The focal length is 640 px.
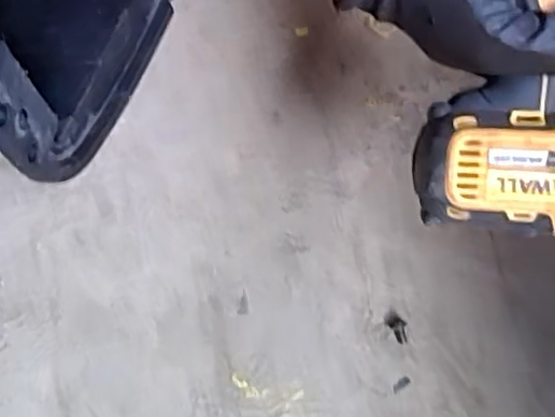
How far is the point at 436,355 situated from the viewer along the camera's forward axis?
0.454 metres

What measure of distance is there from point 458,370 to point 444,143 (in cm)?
21.3

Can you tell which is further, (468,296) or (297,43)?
(297,43)

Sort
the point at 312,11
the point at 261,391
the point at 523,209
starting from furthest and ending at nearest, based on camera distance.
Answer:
the point at 312,11 > the point at 261,391 > the point at 523,209

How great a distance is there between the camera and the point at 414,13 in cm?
29.2

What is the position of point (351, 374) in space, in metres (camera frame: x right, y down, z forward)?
(0.049, 0.112, 0.443)

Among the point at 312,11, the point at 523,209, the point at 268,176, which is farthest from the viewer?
the point at 312,11

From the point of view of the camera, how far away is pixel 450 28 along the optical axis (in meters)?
0.287

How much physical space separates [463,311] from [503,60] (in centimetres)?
23.2

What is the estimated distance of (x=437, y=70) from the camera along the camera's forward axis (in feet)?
1.735

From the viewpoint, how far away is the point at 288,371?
1.443ft

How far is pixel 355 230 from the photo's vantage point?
1.576 feet

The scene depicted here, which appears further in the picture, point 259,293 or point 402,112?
point 402,112

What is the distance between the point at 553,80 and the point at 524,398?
9.57 inches

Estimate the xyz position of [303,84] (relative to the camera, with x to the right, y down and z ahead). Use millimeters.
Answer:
(21, -100, 518)

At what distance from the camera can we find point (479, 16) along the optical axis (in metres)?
0.282

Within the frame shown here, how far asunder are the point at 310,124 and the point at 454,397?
22.2 cm

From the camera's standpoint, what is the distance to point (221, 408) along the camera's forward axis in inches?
16.78

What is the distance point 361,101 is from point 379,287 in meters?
0.151

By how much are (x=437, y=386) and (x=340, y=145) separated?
0.188 metres

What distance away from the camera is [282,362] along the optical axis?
0.442 m

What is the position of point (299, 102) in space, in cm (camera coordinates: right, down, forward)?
(1.7, -8.4, 51.1)
